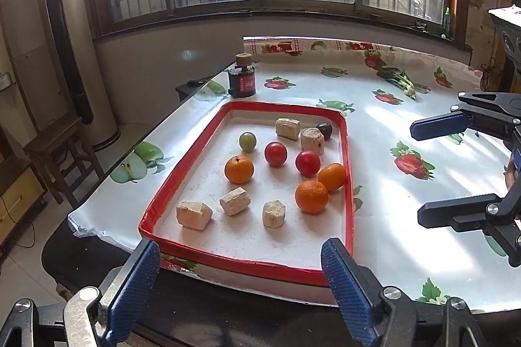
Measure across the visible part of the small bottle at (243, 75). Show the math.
Physical size ≈ 5.5 cm
Opposite edges: (228, 75), (254, 75)
Size in pixels = 254 − 228 = 26 px
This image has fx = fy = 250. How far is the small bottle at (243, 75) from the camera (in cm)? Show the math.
Depth = focal length × physical size ÷ size in pixels = 250 × 5.5 ÷ 26 = 52.9 cm
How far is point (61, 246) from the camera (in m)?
0.243
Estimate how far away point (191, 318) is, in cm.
18.4
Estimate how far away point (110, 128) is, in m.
1.920
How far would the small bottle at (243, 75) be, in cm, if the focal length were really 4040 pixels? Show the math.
Depth = focal length × physical size ÷ size in pixels = 4040 × 5.5 ÷ 26 = 854.6 cm
